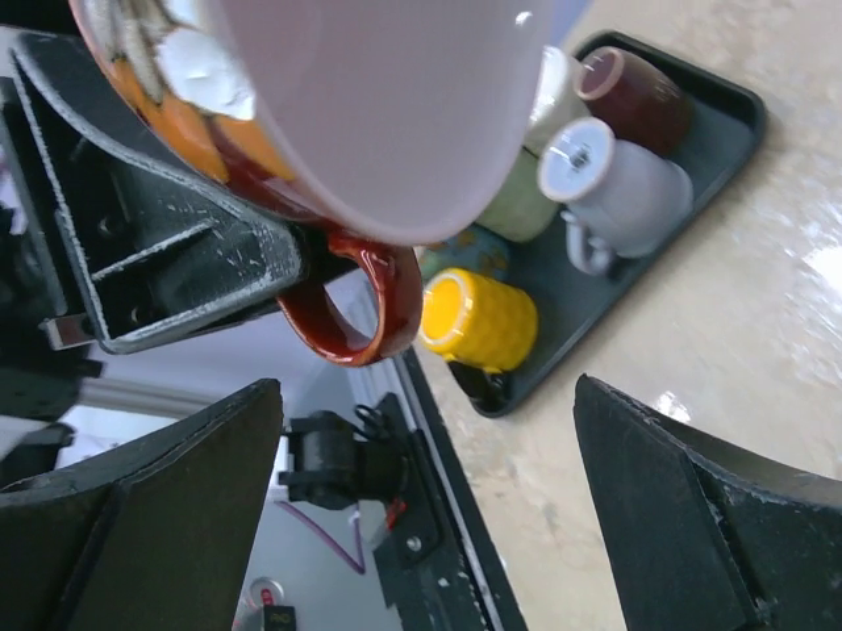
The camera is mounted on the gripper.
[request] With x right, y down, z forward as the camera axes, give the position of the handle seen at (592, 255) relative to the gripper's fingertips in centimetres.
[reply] (13.7, -7.5, 28.7)
